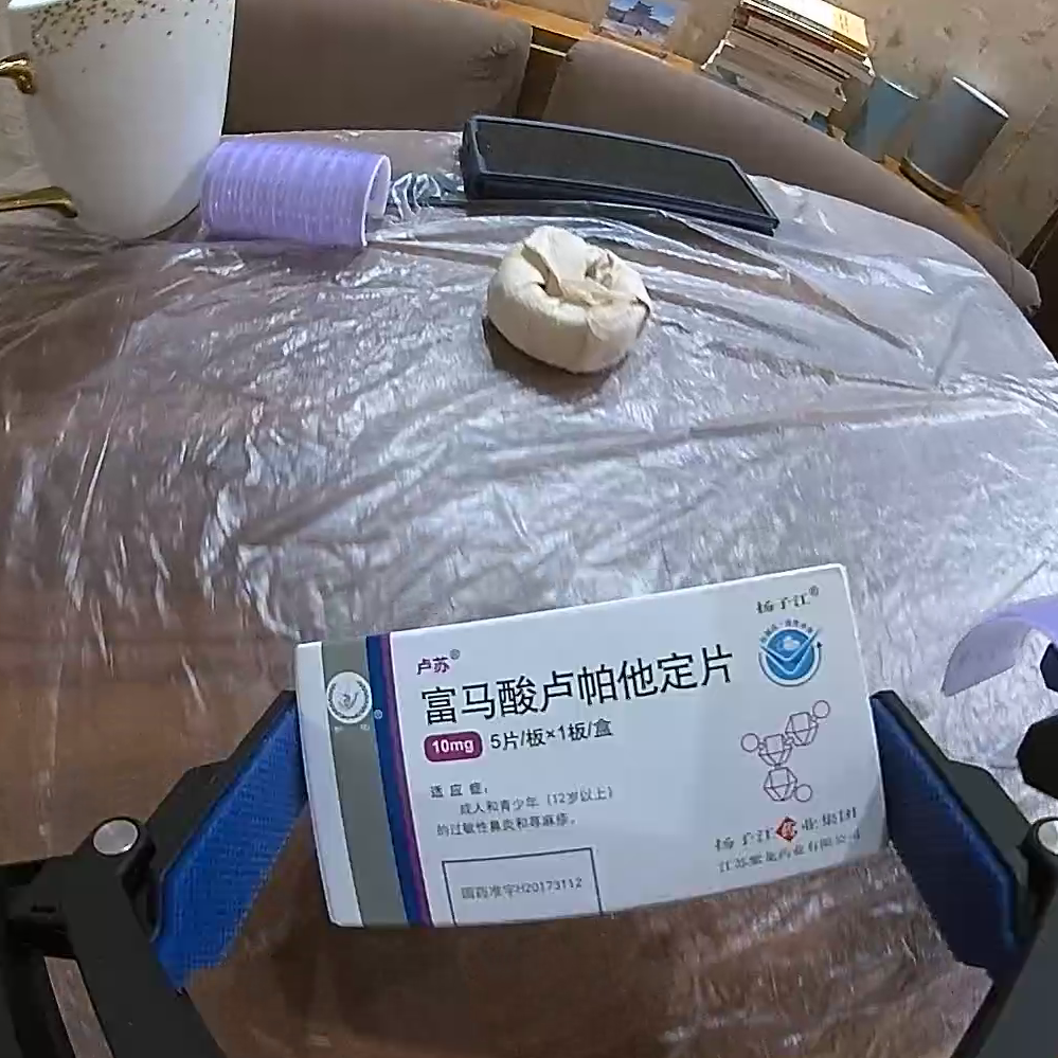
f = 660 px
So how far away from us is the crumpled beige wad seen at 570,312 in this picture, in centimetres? ~20.8cm
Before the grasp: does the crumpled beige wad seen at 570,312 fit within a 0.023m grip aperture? no
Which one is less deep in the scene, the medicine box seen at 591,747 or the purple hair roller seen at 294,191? the medicine box
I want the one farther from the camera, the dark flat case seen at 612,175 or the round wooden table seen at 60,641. the dark flat case
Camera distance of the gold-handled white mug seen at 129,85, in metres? ~0.140m
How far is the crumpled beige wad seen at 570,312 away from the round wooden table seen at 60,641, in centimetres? ~18.4cm
